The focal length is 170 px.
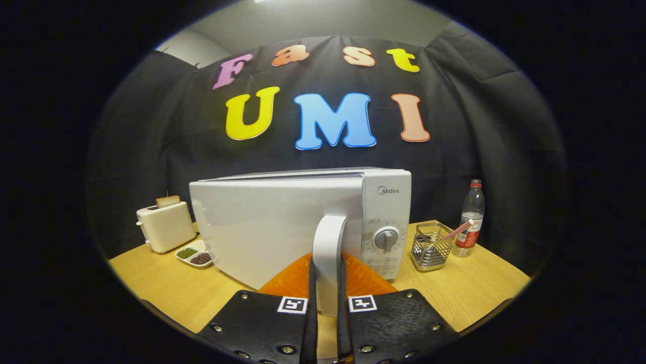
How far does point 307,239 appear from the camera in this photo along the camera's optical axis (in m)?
0.140

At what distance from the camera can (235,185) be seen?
0.165 metres

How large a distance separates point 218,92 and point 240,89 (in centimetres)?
17.8

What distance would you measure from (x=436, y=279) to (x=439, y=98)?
0.911 metres

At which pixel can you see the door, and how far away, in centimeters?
[272,227], 15.2 centimeters

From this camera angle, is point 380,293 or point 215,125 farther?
point 215,125

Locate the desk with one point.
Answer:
[469, 288]

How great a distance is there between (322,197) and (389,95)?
0.776m

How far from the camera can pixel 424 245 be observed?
28.7 centimetres

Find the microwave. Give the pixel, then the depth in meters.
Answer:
[303,222], 0.140 meters

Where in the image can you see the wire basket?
[430, 246]

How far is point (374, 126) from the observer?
2.085 feet

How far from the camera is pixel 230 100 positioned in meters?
0.654

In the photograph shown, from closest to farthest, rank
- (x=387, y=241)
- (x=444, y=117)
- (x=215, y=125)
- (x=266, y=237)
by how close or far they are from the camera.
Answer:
(x=266, y=237) < (x=387, y=241) < (x=444, y=117) < (x=215, y=125)

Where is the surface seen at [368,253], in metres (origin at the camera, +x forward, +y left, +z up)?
(0.231, -0.063, -0.115)

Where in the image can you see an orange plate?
(363, 278)

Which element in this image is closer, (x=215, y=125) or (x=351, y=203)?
(x=351, y=203)

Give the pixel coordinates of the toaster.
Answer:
(164, 226)

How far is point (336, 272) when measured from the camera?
11.0 cm

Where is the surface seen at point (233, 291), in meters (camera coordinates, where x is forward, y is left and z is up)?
(0.217, 0.182, -0.227)

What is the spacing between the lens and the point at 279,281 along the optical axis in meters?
0.088

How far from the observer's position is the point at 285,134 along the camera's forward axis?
656 millimetres

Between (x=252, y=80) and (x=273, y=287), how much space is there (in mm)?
1025
